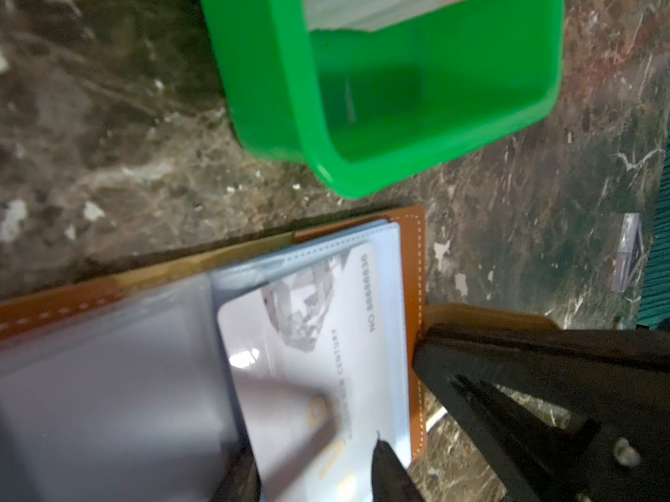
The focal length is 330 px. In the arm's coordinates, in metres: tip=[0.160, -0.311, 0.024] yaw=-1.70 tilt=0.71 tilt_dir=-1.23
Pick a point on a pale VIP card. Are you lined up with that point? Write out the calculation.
Pale VIP card: at (300, 329)
Where the gripper would land if lowered straight down: (300, 453)
Offset right in the picture ≈ 0.000 m
Offset up in the picture ≈ 0.035 m
Picture right, in the arm's axes = (cos(yaw), sin(yaw)) = (cos(-1.70), sin(-1.70)) = (-0.129, -0.992)
Picture up, in the arm's axes = (-sin(yaw), cos(yaw)) = (0.992, -0.129)
Move = offset right * picture right + offset up * picture up = 0.000 * (-0.129, -0.992) + 0.035 * (0.992, -0.129) = (0.035, -0.005) m
Goal = tip + move = (0.160, -0.311) + (0.035, -0.005) = (0.195, -0.316) m
Distance to move = sqrt(0.035^2 + (-0.005)^2) = 0.035 m
Lined up (within 0.02 m)? 0.035 >= 0.02, so no
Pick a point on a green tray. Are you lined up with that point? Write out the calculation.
Green tray: at (366, 94)
Where the gripper would land if lowered straight down: (300, 453)
Offset right in the picture ≈ 0.031 m
Offset up in the picture ≈ 0.100 m
Picture right, in the arm's axes = (cos(yaw), sin(yaw)) = (cos(-1.70), sin(-1.70)) = (-0.129, -0.992)
Picture up, in the arm's axes = (-sin(yaw), cos(yaw)) = (0.992, -0.129)
Move = offset right * picture right + offset up * picture up = 0.031 * (-0.129, -0.992) + 0.100 * (0.992, -0.129) = (0.095, -0.044) m
Goal = tip + move = (0.160, -0.311) + (0.095, -0.044) = (0.255, -0.355) m
Distance to move = sqrt(0.095^2 + (-0.044)^2) = 0.105 m
Lined up (within 0.02 m)? 0.105 >= 0.02, so no
